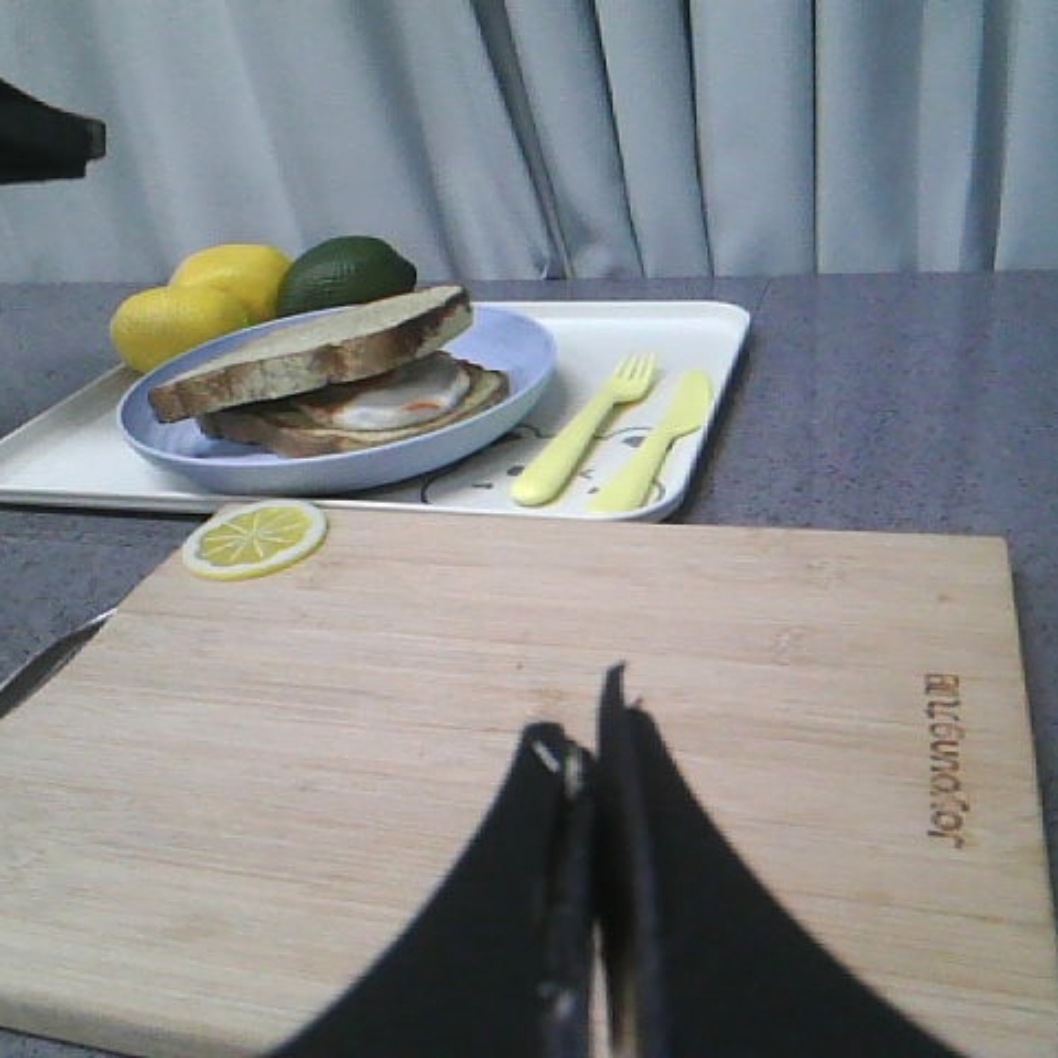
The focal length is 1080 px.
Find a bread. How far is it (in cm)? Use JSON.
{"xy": [369, 340], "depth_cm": 48.5}
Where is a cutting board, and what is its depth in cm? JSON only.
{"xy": [197, 832], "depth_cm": 30.7}
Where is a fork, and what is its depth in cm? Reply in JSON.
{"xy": [545, 474], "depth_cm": 48.4}
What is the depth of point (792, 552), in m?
0.392
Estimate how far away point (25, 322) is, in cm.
87.3
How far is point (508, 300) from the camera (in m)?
0.741
